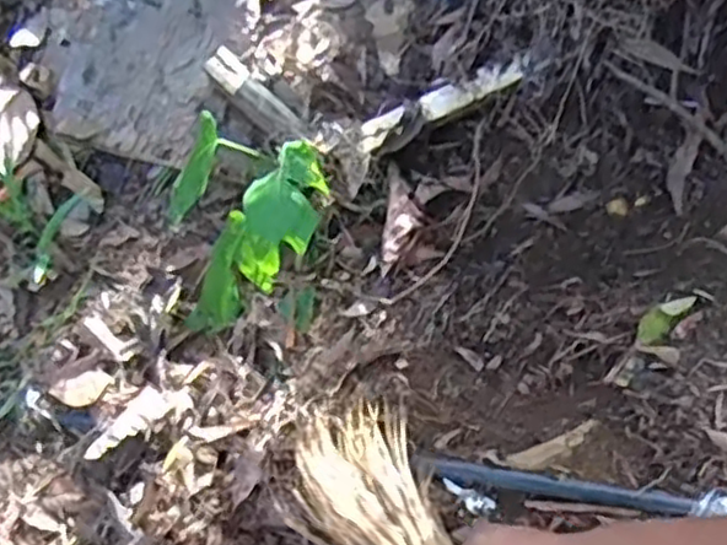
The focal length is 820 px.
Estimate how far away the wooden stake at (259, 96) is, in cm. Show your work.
Opposite edges: (214, 52), (304, 139)
Physical span ≈ 20.1 cm
Span in the image = √((304 − 214)² + (139 − 52)²) = 125 px
Distance = focal length × physical span ÷ span in the image = 820 × 20.1 ÷ 125 = 131.9 cm
